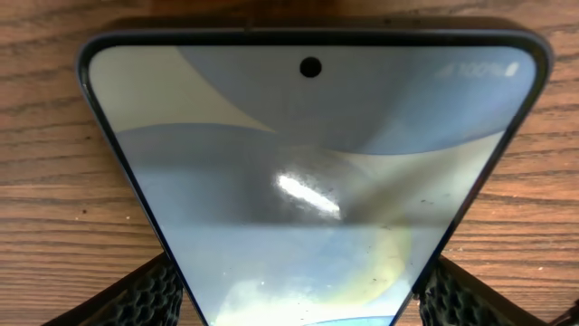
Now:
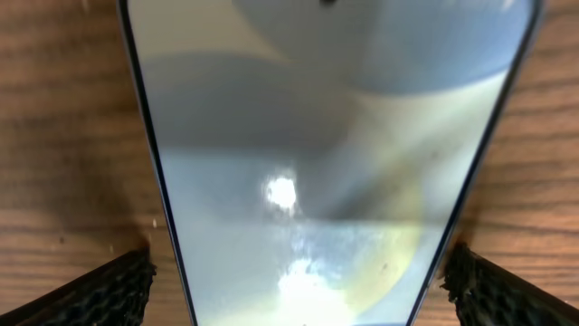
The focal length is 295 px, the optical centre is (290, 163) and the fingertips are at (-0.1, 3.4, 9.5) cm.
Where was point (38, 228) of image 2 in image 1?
[63, 200]
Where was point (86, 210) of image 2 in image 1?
[105, 183]
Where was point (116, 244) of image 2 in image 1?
[132, 215]
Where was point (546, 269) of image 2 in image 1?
[522, 236]
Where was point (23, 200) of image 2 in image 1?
[50, 175]
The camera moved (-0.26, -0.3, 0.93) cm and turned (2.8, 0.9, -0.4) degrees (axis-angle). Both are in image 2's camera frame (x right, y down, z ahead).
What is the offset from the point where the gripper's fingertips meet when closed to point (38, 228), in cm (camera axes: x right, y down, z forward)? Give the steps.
In image 1: (63, 200)
Lens distortion: small
Without the rotation = (63, 200) rotated by (-2.8, -0.9, 0.4) degrees = (54, 214)
Parallax in x = 54 - 38 = 16 px
Pixels from centre = 54 - 290 = -236 px
Depth = (focal length * move right - pixels from centre * move ahead) / parallax = (295 * (-0.26) - (-236) * 0.93) / 16 = (-76.7 - (-219.48)) / 16 = 142.78 / 16 = 8.9 cm
Right of the camera = (x - centre x) * depth / focal length = (38 - 290) * 8.9 / 295 = -7.6 cm
Down from the camera = (y - centre y) * depth / focal length = (228 - 163) * 8.9 / 295 = 2.0 cm
From the fingertips = (right, down, depth) - fingertips = (-7.6, 2.0, 8.9) - (-0.1, 3.4, 9.5) = (-7.5, -1.4, -0.6) cm
Between the fingers? no
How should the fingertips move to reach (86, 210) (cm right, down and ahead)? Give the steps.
In image 1: (105, 183)
Lens distortion: small
Without the rotation = (105, 183) rotated by (-2.8, -0.9, 0.4) degrees = (97, 196)
Parallax in y = 196 - 210 = -14 px
Pixels from centre = 196 - 163 = 33 px
Depth = (focal length * move down - pixels from centre * move ahead) / parallax = (295 * (-0.3) - 33 * 0.93) / (-14) = (-88.5 - 30.69) / (-14) = -119.19 / (-14) = 8.5 cm
Right of the camera = (x - centre x) * depth / focal length = (86 - 290) * 8.5 / 295 = -5.9 cm
Down from the camera = (y - centre y) * depth / focal length = (210 - 163) * 8.5 / 295 = 1.4 cm
From the fingertips = (right, down, depth) - fingertips = (-5.9, 1.4, 8.5) - (-0.1, 3.4, 9.5) = (-5.8, -2.0, -1.0) cm
Between the fingers? no
